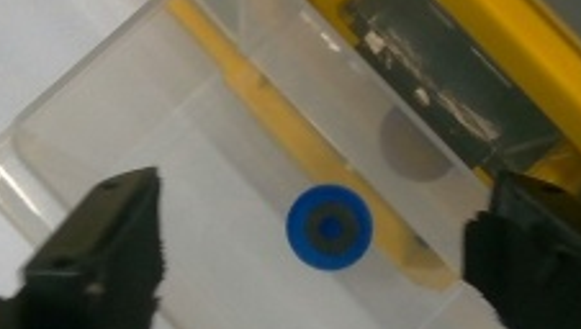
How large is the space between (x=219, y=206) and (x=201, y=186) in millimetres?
15

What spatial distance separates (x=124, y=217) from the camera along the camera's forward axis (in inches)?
3.18

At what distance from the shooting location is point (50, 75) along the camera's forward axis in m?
0.312

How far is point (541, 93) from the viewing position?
11.6 cm

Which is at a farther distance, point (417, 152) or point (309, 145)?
point (309, 145)

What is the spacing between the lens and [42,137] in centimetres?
12.0

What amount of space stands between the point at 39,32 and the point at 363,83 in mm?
216

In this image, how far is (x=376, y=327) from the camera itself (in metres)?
0.312

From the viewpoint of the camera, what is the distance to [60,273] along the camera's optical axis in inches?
2.53

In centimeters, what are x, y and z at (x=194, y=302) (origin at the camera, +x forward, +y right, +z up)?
(30.5, -5.3, -7.6)

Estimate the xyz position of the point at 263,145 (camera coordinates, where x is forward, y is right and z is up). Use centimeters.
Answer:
(32.0, -1.6, 1.1)

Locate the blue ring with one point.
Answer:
(327,227)

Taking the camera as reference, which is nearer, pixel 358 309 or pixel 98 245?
pixel 98 245

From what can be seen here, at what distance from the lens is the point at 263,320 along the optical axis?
30.7 centimetres

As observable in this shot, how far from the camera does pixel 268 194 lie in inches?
12.47

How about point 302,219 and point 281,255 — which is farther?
point 281,255

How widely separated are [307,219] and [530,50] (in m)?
0.098

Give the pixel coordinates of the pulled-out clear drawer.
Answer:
[237,258]
